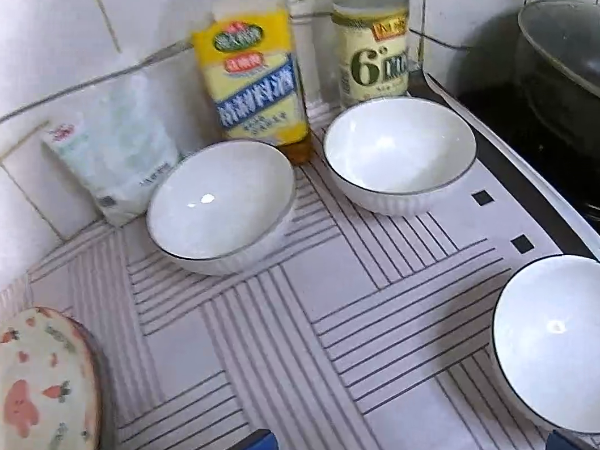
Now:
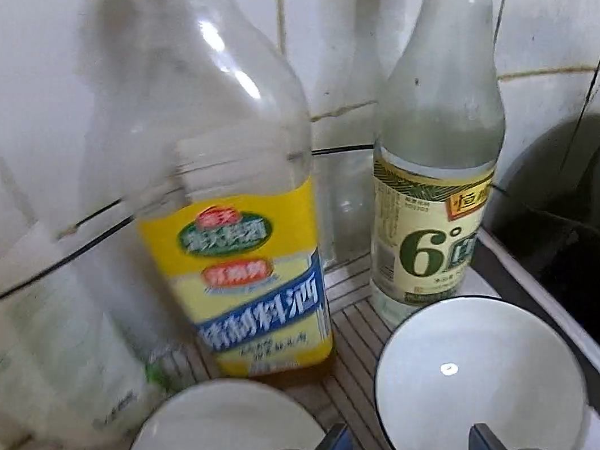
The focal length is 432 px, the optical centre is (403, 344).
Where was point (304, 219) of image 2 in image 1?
[282, 31]
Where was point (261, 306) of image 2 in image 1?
[257, 87]
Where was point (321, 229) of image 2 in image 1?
[308, 74]
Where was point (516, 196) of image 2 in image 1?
[472, 69]
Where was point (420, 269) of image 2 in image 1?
[365, 80]
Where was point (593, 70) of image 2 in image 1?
out of view
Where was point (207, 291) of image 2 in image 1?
[225, 75]
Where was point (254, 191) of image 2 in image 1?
[255, 14]
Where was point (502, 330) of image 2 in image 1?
[423, 116]
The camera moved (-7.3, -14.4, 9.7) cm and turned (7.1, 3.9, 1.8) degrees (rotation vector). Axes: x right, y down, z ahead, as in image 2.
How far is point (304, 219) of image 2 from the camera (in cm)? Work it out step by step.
Same point in image 1: (282, 31)
Lens distortion: too large to triangulate
Depth by eye: about 16.8 cm
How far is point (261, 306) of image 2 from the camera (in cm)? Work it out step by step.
Same point in image 1: (257, 87)
Lens distortion: too large to triangulate
Depth by eye: about 19.6 cm
